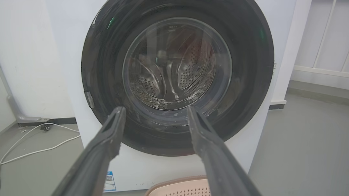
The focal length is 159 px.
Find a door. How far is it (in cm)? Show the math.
Pixel: (102, 70)
Endpoints: (81, 73), (272, 73)
Apparent span = 272 − 81 = 191 px
True span ≈ 48.9 cm
Distance from the camera = focal length × true span ÷ apparent span = 159 × 48.9 ÷ 191 = 40.7 cm
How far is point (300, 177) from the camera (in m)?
0.673
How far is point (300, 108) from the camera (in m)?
1.234
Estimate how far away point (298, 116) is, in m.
1.115
